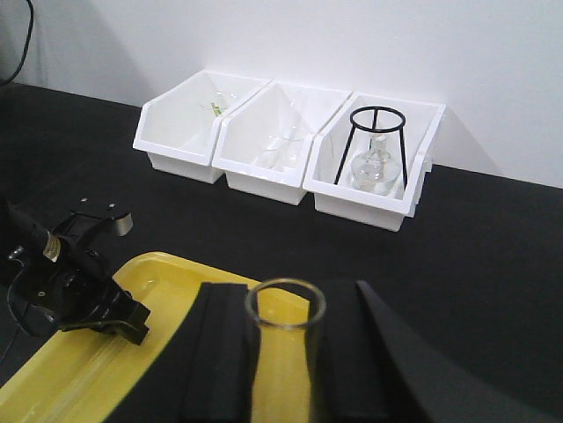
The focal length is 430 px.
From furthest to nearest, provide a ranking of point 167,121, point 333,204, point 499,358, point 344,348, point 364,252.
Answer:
point 167,121 → point 333,204 → point 364,252 → point 499,358 → point 344,348

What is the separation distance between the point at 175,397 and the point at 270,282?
0.08m

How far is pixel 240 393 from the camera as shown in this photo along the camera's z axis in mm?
75

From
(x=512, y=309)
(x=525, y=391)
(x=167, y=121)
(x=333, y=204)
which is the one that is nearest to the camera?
(x=525, y=391)

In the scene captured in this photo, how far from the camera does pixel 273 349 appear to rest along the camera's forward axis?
0.326 feet

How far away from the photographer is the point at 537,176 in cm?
71.8

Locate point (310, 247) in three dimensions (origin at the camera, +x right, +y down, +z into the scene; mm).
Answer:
(44, 70, 615)

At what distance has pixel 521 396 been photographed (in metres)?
0.43

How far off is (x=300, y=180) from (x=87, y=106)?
2.161 ft

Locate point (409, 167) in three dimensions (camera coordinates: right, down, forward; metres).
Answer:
(0.197, -0.046, 0.661)

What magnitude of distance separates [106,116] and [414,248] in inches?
28.98

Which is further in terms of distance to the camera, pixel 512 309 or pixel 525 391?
pixel 512 309

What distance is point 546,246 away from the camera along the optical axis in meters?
0.60

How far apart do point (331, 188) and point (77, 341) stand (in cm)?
36.8

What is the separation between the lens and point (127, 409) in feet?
0.23

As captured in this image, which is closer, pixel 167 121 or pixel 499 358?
pixel 499 358

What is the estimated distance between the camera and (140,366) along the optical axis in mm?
473

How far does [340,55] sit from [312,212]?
28.1 cm

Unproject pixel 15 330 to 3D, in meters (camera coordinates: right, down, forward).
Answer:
(-0.312, 0.157, 0.520)

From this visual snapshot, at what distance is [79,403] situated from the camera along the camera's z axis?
44.1 cm

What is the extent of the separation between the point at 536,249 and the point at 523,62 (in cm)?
27.0

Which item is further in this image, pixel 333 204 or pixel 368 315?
pixel 333 204

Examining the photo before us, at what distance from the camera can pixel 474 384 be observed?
0.07 metres
